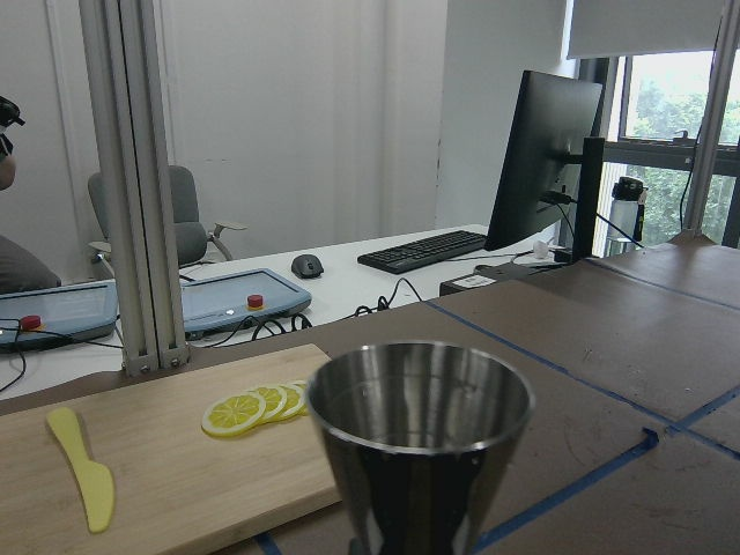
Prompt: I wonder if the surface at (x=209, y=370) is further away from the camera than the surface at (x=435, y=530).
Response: yes

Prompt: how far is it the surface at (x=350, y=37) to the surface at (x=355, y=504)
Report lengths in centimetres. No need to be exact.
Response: Roughly 274 centimetres in a straight line.

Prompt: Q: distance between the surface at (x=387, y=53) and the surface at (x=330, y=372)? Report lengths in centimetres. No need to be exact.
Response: approx 250 centimetres

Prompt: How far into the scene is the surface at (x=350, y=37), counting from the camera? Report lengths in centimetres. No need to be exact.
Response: It's roughly 263 centimetres from the lens.

